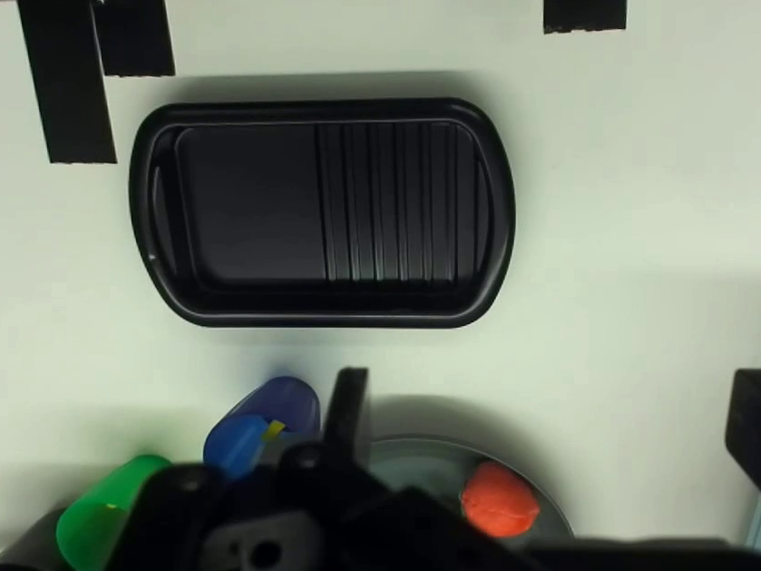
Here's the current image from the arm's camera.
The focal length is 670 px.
Now find how far the black tray at (x=324, y=210) is from the green cup at (x=90, y=525).
(A) 29.5 cm (B) 14.1 cm (C) 62.1 cm (D) 6.7 cm
Answer: (A) 29.5 cm
What's the actual width across the black tray at (x=324, y=210)?
(A) 15.1 cm (B) 2.1 cm (C) 4.1 cm (D) 7.8 cm
Answer: (A) 15.1 cm
Checking: how far is the black tray at (x=324, y=210) from my camera right now?
(A) 46.6 cm (B) 24.8 cm
Answer: (A) 46.6 cm
What is the true length of the black tray at (x=324, y=210), not its size in pixels?
(A) 49.6 cm (B) 25.7 cm
Answer: (B) 25.7 cm
From the camera, how far is the green cup at (x=90, y=525)?
(A) 90.6 cm (B) 50.0 cm
Answer: (B) 50.0 cm
